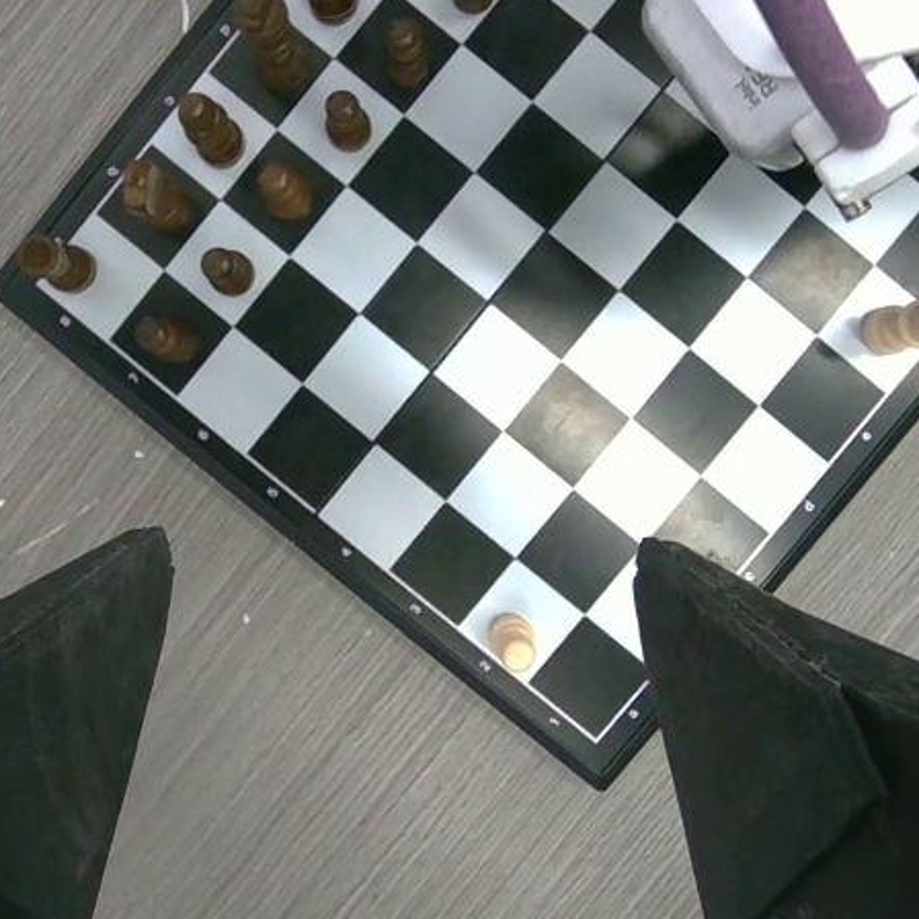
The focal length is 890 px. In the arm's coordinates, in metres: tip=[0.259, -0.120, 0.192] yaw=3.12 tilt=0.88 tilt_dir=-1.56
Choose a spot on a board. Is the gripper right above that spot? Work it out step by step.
Board: at (532, 370)
Spot straight below the gripper: (425, 495)
Error right in the picture ≈ 0.037 m
Error up in the picture ≈ 0.044 m
Picture right, in the arm's axes = (cos(yaw), sin(yaw)) = (cos(3.12), sin(3.12)) = (-1.000, 0.022)
Picture up, in the arm's axes = (-sin(yaw), cos(yaw)) = (-0.022, -1.000)
Move = error right * picture right + error up * picture up = 0.037 * (-1.000, 0.022) + 0.044 * (-0.022, -1.000) = (-0.038, -0.043) m
Target = tip + move = (0.259, -0.120) + (-0.038, -0.043) = (0.221, -0.163) m
Length of the move = sqrt((-0.038)^2 + (-0.043)^2) = 0.057 m
Lined up (within 0.02 m)? 0.057 >= 0.02, so no
